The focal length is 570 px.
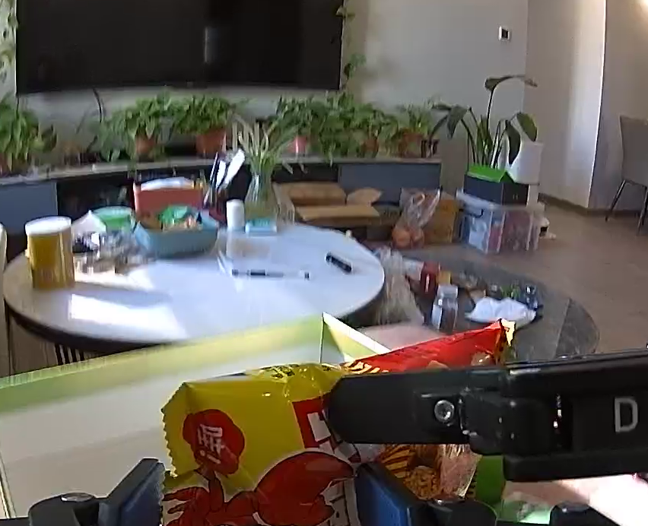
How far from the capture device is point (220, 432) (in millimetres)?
130

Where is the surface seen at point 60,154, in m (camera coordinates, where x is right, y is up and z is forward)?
(-1.137, 0.506, 2.292)

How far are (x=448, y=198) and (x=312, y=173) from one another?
71.3 cm

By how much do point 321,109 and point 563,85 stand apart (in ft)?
7.570

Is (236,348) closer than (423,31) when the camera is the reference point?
Yes

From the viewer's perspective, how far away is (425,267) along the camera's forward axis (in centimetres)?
125.7

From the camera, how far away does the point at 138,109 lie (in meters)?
2.345

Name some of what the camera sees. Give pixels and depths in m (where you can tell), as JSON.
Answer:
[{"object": "red bag", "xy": [441, 356]}, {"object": "yellow snack bag", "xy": [251, 462], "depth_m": 0.132}, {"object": "round white table", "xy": [198, 295], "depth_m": 0.946}]

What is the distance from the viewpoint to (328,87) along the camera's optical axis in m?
2.872

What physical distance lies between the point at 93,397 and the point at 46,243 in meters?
0.651

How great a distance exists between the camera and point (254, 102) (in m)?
2.707

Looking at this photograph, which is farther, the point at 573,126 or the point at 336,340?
the point at 573,126

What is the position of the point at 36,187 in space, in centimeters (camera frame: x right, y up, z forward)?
(-117.5, 34.4, 214.0)

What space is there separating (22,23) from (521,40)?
117.07 inches

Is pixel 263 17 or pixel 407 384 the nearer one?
pixel 407 384

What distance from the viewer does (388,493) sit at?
111mm

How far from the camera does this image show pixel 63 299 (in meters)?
0.898

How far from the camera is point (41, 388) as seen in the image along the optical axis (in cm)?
33.3
